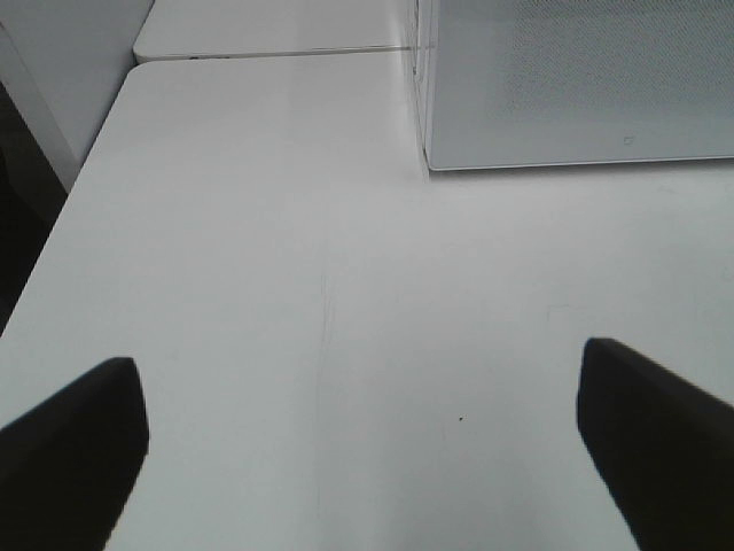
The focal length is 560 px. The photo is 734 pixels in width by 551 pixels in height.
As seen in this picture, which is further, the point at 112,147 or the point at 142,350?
the point at 112,147

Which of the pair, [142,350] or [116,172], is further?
[116,172]

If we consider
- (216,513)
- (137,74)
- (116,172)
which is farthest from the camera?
(137,74)

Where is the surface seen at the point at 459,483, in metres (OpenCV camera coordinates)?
(0.059, 0.145, 0.355)

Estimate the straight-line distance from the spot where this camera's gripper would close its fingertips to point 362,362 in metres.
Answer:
0.30

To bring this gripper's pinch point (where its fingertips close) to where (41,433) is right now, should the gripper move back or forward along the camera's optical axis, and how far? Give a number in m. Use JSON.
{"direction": "back", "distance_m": 0.033}

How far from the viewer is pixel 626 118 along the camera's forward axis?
49.0cm

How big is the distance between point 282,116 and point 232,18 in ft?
0.81

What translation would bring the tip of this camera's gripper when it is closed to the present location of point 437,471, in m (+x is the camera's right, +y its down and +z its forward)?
(0.046, 0.108, 0.240)

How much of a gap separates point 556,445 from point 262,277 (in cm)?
25.7

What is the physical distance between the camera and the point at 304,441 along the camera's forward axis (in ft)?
1.24

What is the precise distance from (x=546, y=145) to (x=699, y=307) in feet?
0.60

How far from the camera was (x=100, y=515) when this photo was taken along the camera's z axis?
0.10 m

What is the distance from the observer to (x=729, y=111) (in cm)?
48.6

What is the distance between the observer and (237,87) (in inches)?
26.31

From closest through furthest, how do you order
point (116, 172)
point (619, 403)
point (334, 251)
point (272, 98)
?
point (619, 403)
point (334, 251)
point (116, 172)
point (272, 98)

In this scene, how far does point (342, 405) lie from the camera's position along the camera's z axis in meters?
0.39

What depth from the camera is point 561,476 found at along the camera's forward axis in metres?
0.35

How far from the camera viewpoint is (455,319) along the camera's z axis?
436mm

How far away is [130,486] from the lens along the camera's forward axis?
0.374 feet

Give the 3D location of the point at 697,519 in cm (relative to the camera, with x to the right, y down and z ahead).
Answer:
(4.9, 4.0, 8.4)

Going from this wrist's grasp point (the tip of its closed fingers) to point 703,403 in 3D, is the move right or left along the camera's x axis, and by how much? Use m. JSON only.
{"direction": "right", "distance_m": 0.054}

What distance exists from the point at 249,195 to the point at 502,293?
0.25 metres

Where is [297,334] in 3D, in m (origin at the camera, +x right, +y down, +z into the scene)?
(-0.052, 0.065, 0.434)

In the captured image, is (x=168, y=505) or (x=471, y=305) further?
(x=471, y=305)

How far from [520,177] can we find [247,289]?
275 mm

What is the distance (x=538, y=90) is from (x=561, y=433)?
0.881 feet
